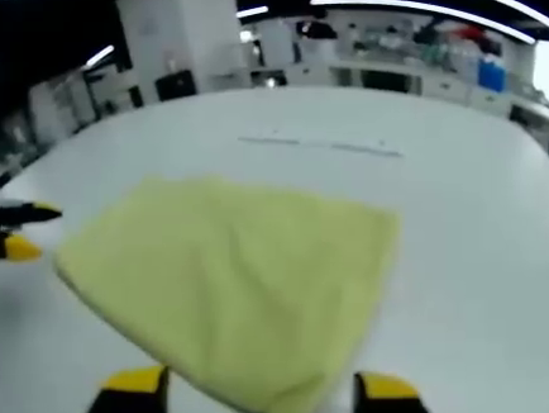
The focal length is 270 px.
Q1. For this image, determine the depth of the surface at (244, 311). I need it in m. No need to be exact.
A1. 0.17 m

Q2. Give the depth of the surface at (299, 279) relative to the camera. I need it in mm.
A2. 190 mm

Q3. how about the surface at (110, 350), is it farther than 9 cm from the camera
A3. yes

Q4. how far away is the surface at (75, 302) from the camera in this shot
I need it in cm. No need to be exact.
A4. 20 cm

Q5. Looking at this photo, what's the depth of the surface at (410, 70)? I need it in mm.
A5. 1970 mm

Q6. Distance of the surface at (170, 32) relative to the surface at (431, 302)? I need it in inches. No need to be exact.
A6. 122 in

